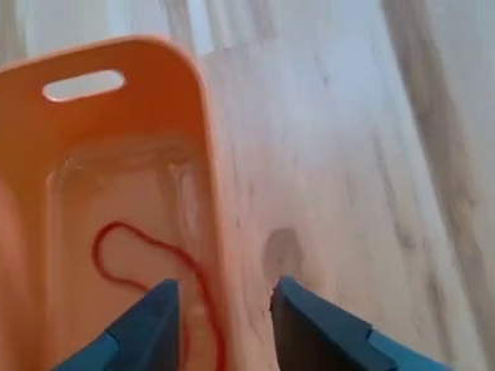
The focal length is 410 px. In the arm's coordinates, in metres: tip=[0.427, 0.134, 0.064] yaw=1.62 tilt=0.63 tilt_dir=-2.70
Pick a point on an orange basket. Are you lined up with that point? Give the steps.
Orange basket: pixel (90, 163)
Spot straight below the gripper: (260, 302)
Offset right in the picture: about -0.079 m
Offset up in the picture: about 0.067 m
Picture right, in the arm's axes = (cos(yaw), sin(yaw)) = (cos(1.62), sin(1.62)) = (-0.049, 0.999)
Picture up, in the arm's axes = (-sin(yaw), cos(yaw)) = (-0.999, -0.049)
Move = offset right * picture right + offset up * picture up = -0.079 * (-0.049, 0.999) + 0.067 * (-0.999, -0.049) = (-0.063, -0.082) m
New position = tip + move = (0.427, 0.134) + (-0.063, -0.082) = (0.364, 0.052) m
Length of the move = sqrt((-0.063)^2 + (-0.082)^2) = 0.103 m
Lined up (within 0.02 m)? 0.103 >= 0.02, so no
